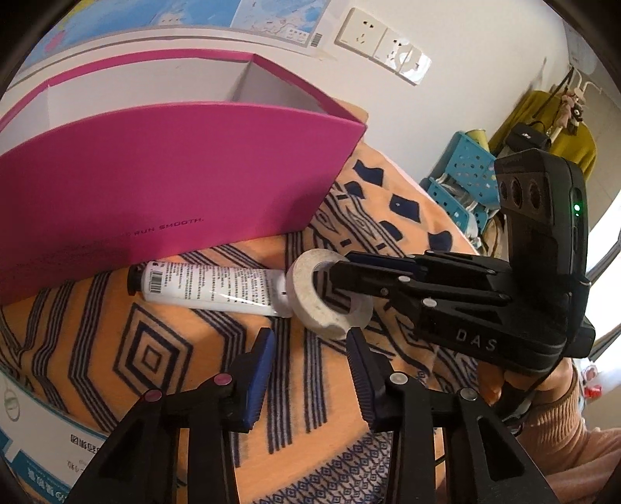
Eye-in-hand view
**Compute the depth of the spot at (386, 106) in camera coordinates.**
Around 0.426 meters.

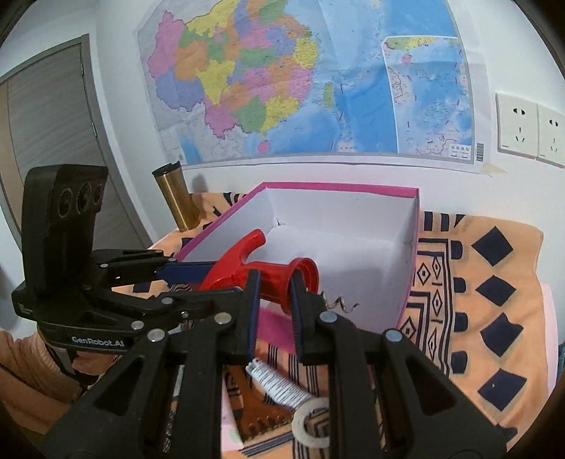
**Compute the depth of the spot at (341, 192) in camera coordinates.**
Around 0.342 meters.

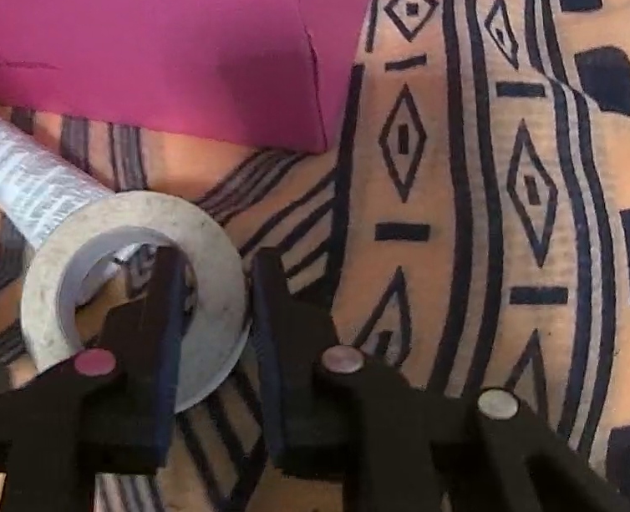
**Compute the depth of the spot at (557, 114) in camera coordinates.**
Around 0.155 meters.

